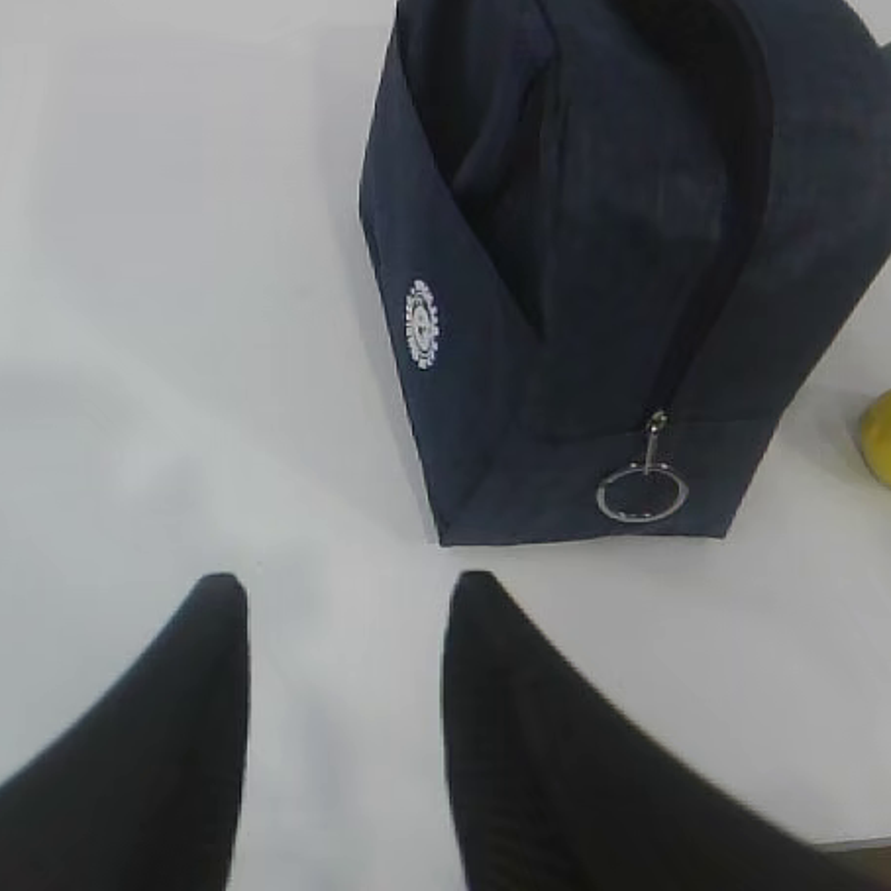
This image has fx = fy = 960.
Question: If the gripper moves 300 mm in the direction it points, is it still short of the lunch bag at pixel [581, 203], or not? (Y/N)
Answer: N

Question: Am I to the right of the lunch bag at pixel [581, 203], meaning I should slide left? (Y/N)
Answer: N

